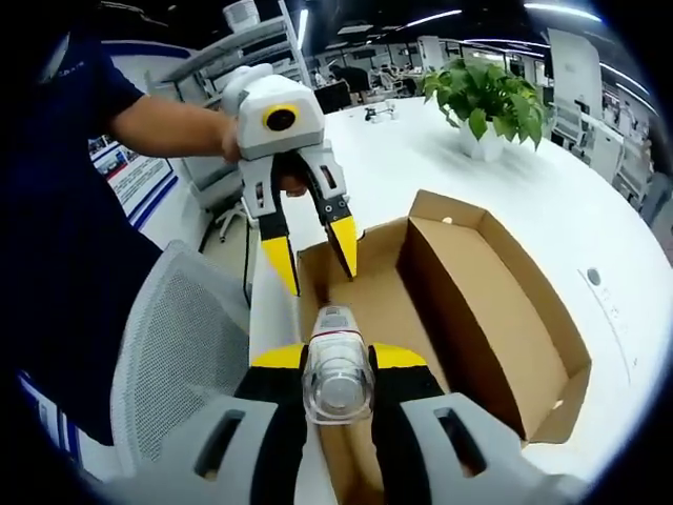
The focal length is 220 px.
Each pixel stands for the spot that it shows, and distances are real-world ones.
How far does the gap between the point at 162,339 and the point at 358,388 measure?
0.29 m

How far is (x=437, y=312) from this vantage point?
0.24 metres

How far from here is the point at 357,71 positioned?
375.2 cm

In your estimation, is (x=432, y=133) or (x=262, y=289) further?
(x=432, y=133)

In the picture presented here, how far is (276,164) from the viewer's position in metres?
0.19

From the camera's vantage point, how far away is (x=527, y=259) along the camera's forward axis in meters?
0.23

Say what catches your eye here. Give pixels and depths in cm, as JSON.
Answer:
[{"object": "open box", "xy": [493, 283], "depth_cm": 21.3}, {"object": "bottle", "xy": [337, 369], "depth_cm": 7.5}]

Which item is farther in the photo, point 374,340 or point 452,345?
point 374,340

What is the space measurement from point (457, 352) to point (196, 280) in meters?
0.38

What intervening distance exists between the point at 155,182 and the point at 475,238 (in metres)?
2.13

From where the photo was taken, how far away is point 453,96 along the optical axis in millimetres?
404

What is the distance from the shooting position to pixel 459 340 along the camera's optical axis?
0.643ft

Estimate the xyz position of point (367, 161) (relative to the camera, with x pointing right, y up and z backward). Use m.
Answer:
(0.091, 0.264, -0.630)

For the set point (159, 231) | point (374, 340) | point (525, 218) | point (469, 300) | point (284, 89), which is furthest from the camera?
point (159, 231)

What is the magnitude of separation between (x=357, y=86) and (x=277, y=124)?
16.918ft

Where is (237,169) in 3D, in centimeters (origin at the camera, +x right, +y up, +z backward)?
(-96.1, 75.5, -187.3)

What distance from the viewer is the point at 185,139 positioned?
21.0 centimetres

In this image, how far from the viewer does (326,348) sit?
0.10 m
